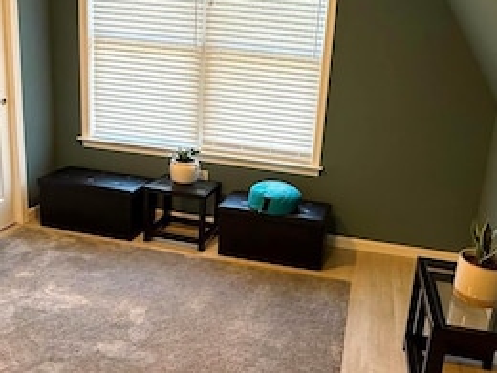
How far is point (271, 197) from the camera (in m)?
3.393
